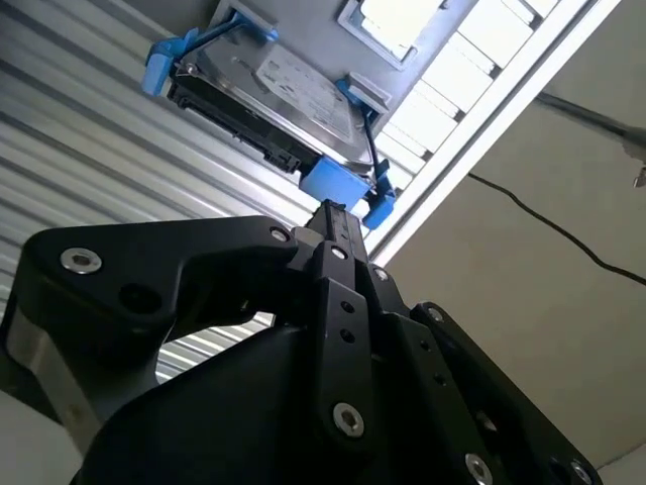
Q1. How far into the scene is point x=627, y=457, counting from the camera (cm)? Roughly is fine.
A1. Depth: 213 cm.

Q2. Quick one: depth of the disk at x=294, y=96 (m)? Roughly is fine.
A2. I'd say 0.20 m.

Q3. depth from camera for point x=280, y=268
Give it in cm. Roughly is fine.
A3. That's 11 cm.

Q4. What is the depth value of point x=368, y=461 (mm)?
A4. About 62 mm.

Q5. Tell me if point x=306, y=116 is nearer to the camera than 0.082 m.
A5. no

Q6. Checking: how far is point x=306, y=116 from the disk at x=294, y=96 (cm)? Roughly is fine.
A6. They're about 2 cm apart.

